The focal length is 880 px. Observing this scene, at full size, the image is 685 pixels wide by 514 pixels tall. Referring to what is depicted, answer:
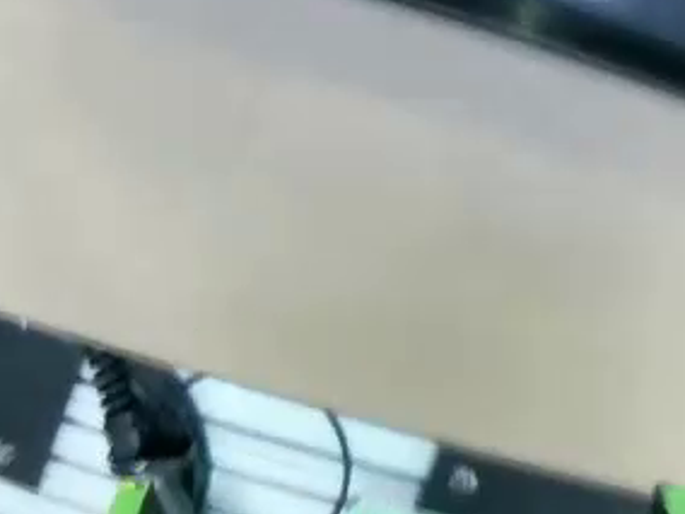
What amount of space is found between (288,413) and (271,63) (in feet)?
0.842

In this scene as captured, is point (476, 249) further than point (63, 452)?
No

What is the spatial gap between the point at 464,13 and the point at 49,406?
35.7cm

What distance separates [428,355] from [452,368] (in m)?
0.011

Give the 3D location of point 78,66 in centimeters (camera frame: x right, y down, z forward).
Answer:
(-10.3, -7.4, 32.6)

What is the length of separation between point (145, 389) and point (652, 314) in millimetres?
295

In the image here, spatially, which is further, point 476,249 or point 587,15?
point 476,249

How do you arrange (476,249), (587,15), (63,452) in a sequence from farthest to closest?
(63,452)
(476,249)
(587,15)

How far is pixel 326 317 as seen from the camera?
34.6 centimetres

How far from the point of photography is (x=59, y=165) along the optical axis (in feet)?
1.104

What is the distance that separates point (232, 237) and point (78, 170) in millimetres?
68

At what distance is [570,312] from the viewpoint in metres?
0.339

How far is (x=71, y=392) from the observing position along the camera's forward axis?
19.96 inches

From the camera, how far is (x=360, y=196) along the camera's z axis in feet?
1.090

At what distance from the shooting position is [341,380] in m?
0.352

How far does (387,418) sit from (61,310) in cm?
14.3

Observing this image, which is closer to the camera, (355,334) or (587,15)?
(587,15)

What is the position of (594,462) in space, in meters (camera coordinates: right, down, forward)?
(0.107, 0.087, 0.355)

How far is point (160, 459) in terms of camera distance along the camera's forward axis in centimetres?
48.1

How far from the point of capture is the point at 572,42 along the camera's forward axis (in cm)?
29.2

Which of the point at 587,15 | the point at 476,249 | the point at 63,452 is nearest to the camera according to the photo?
the point at 587,15

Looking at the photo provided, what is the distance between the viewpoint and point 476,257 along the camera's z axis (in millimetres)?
335

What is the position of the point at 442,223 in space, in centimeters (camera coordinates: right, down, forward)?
(3.8, -1.3, 33.3)
